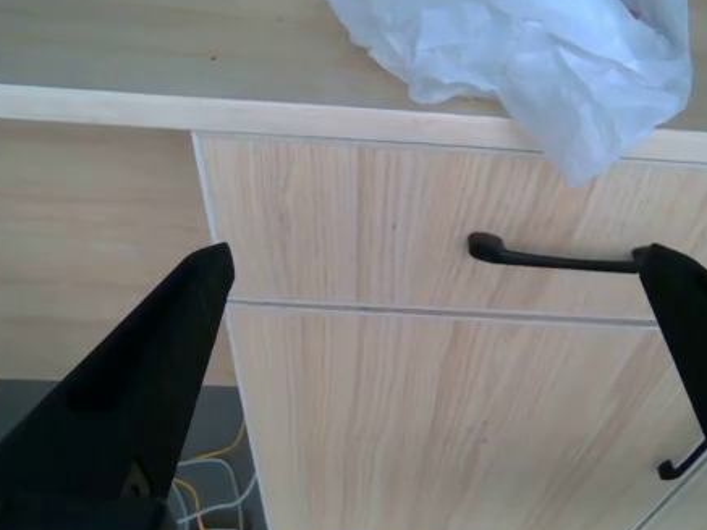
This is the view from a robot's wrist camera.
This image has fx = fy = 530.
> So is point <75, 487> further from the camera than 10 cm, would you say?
No
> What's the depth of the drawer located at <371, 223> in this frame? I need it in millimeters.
344 mm, roughly.
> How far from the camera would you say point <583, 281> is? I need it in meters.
It's 0.366 m away.
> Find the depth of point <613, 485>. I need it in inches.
About 21.8 in.
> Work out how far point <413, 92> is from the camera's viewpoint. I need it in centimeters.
Estimated at 26.6 cm.
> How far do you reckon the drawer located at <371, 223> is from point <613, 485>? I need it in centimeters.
approx 44.1 cm
